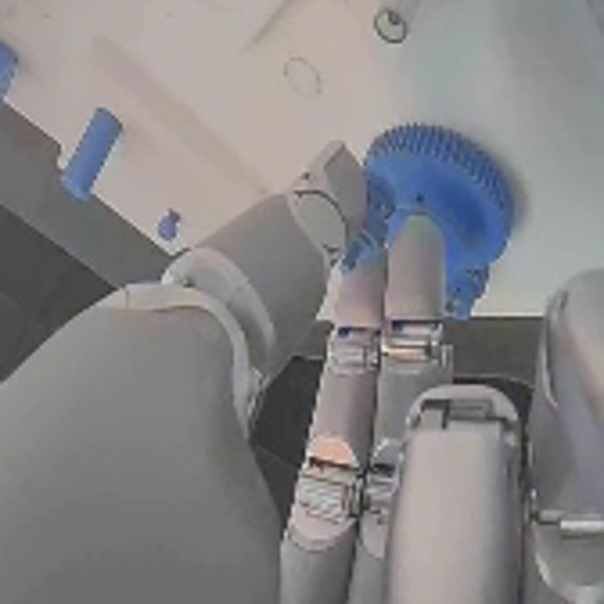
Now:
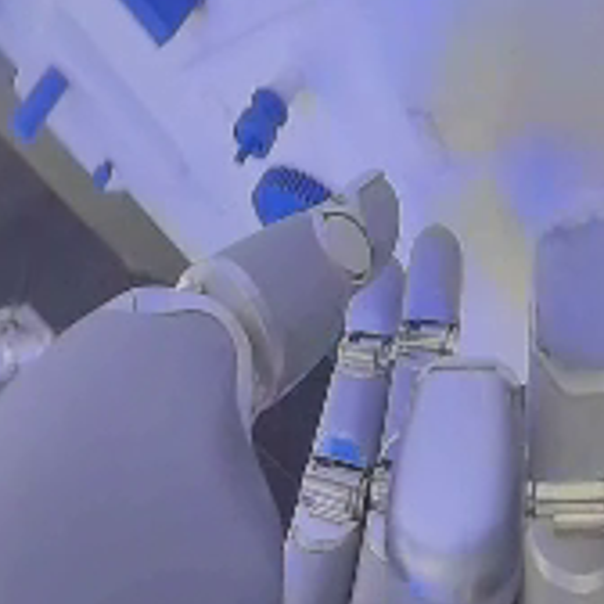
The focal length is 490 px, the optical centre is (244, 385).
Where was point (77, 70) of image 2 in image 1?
[127, 103]
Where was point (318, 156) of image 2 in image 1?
[442, 95]
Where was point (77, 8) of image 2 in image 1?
[121, 31]
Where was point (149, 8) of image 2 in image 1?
out of view
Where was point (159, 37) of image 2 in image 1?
out of view
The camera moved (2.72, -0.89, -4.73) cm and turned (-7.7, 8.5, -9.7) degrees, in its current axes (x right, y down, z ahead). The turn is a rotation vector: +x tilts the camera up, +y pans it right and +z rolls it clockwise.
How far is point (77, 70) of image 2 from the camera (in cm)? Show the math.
Match in image 1: (127, 103)
Lens distortion: too large to triangulate
Estimated depth ≈ 24.5 cm
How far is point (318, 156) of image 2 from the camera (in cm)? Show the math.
Match in image 1: (442, 95)
Lens distortion: too large to triangulate
Estimated depth ≈ 17.4 cm
